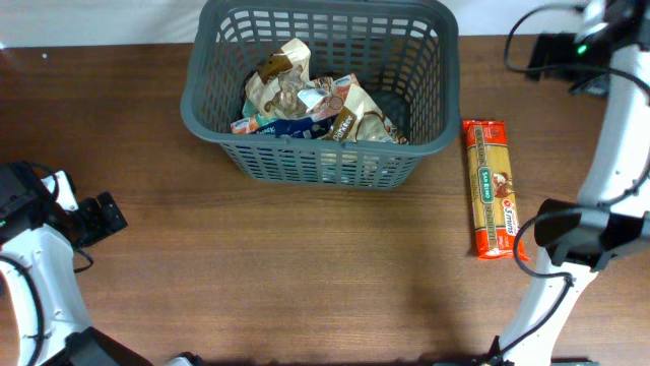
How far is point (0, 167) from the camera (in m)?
0.589
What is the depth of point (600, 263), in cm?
56.8
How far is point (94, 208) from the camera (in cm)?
72.0
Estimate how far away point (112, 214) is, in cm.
74.4
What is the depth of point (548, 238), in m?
0.569
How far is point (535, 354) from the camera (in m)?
0.655
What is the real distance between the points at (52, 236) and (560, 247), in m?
0.597
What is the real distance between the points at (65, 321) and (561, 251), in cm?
55.0
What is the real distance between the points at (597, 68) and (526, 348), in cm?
39.0
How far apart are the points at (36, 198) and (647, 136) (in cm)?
69.0
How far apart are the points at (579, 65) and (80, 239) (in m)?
0.743
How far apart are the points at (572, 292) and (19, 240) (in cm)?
66.8
